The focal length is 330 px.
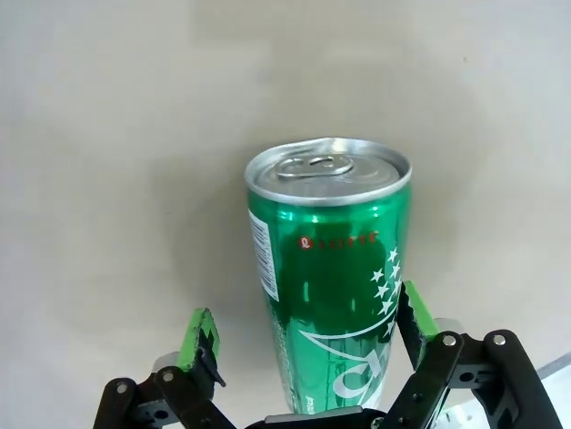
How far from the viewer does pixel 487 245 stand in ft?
0.551

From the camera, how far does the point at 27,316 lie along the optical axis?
0.521 feet

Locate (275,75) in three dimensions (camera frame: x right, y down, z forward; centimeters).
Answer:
(-0.4, -5.2, 11.6)

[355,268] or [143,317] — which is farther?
[143,317]

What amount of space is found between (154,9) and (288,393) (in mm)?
170

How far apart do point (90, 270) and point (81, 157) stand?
2.38 inches

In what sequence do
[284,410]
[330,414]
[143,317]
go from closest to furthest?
1. [330,414]
2. [143,317]
3. [284,410]

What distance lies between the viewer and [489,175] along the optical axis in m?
0.146

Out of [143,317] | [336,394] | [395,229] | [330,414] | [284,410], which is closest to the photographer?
[330,414]

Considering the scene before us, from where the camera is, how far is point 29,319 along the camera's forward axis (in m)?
0.160

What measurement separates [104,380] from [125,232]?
13.4 cm

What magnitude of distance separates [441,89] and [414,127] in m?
0.022

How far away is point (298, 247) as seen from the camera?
0.094m

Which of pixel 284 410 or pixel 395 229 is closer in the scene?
pixel 395 229

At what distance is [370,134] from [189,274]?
0.106m

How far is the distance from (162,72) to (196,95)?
0.054ft

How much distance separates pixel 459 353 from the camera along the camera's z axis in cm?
8.5

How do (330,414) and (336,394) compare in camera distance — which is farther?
(336,394)

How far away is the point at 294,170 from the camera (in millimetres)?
107

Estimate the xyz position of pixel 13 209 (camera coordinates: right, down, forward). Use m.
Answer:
(-0.139, -0.003, 0.127)

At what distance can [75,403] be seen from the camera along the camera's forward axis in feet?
0.683

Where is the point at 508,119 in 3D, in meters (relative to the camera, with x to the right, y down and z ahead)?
(0.111, -0.047, 0.133)

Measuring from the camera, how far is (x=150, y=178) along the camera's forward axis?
13.0 cm
